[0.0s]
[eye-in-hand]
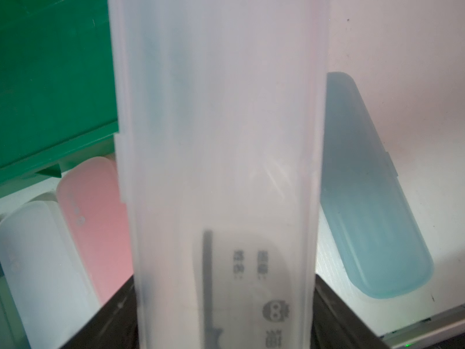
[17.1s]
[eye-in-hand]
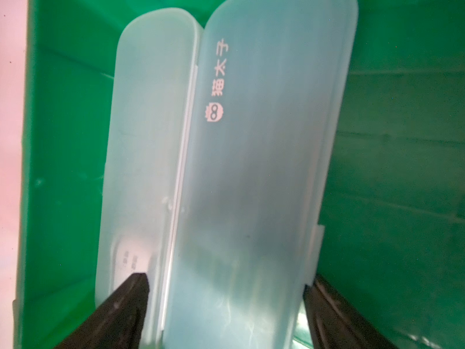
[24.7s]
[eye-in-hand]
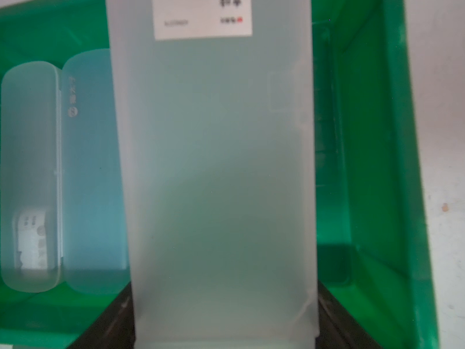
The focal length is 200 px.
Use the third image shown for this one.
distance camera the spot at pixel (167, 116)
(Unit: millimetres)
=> Approximately 74 mm.
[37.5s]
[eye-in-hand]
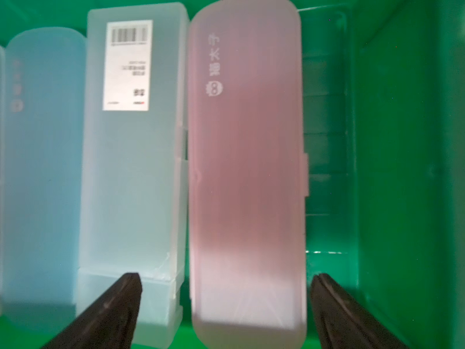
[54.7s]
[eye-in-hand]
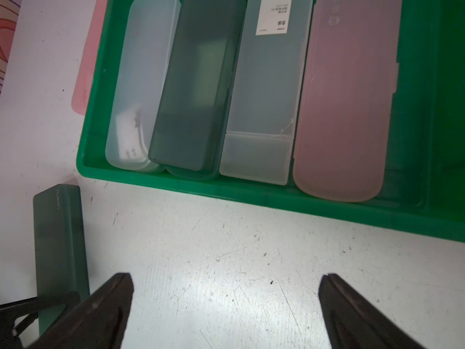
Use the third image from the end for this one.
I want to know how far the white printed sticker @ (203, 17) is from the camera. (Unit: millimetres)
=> Approximately 69 mm.
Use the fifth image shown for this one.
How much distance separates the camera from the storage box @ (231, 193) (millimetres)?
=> Approximately 169 mm.
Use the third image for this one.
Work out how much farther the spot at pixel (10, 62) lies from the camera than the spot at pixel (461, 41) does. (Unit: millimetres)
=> Approximately 40 mm.
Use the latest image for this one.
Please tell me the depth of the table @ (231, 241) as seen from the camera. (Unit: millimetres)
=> Approximately 226 mm.
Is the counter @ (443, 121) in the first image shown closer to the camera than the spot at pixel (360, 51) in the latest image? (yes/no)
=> No.
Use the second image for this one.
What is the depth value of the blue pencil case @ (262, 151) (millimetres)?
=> Approximately 103 mm.
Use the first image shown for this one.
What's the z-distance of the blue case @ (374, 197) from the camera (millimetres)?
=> Approximately 217 mm.
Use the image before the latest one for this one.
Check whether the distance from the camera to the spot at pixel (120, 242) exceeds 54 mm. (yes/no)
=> Yes.
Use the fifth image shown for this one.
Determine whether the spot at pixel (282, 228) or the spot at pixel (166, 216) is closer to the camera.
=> The spot at pixel (282, 228).
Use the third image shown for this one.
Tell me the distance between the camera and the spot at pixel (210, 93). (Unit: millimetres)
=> Approximately 72 mm.
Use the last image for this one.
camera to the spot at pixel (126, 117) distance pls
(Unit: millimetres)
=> Approximately 246 mm.
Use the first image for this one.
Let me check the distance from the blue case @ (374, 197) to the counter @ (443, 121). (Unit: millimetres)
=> Approximately 114 mm.
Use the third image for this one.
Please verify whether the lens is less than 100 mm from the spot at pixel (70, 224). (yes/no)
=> No.
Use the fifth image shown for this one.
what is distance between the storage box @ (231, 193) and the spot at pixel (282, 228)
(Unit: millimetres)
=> Approximately 79 mm.
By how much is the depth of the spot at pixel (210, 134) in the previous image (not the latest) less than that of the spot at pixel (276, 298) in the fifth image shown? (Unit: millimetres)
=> 74 mm.
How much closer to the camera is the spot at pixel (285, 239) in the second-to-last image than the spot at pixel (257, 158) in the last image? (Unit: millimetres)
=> 78 mm.
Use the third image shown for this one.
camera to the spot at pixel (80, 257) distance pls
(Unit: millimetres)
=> Approximately 193 mm.
